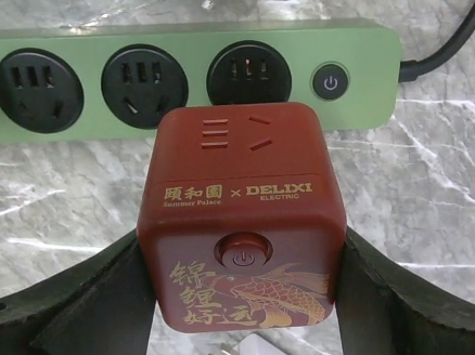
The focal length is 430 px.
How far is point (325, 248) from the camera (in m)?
0.12
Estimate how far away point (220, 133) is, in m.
0.13
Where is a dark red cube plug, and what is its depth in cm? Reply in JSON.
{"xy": [244, 223], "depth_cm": 10.9}
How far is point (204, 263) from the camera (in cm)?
11.7
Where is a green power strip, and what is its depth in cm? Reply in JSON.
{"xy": [361, 61], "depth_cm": 18.3}
